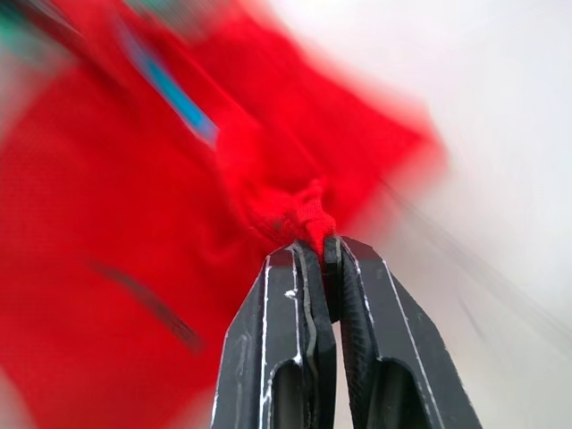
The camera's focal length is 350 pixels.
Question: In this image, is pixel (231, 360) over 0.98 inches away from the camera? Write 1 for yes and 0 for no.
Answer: 1

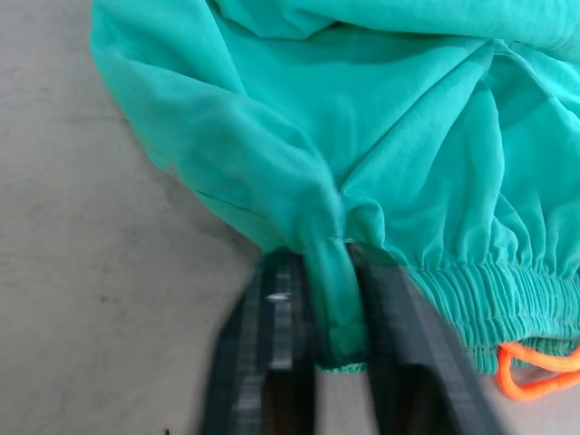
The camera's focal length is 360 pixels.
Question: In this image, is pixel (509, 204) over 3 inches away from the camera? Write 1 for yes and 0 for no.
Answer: 1

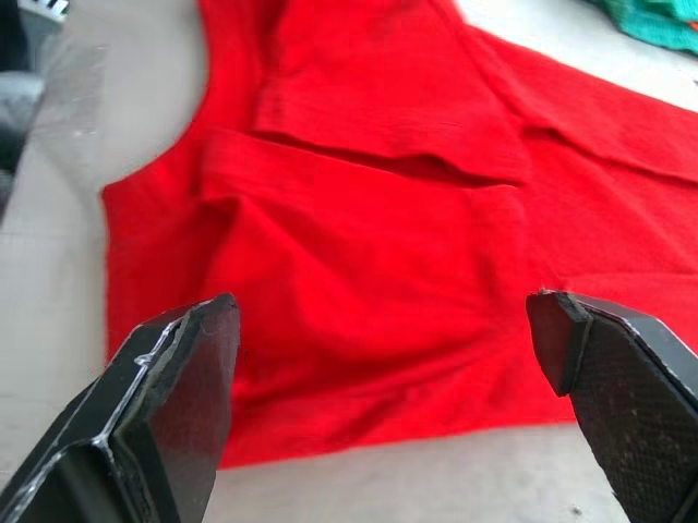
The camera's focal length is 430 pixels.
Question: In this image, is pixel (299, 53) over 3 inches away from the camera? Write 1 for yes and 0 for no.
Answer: 1

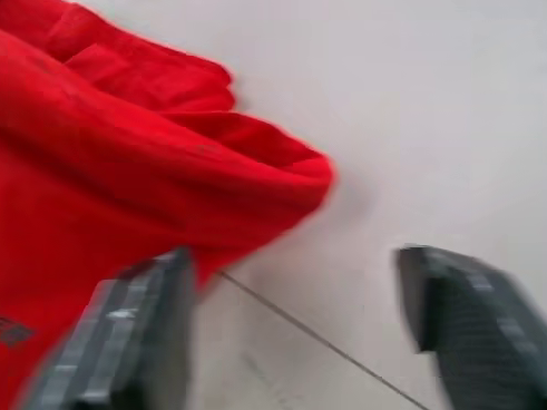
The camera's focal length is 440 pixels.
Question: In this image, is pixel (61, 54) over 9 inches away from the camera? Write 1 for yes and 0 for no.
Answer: 0

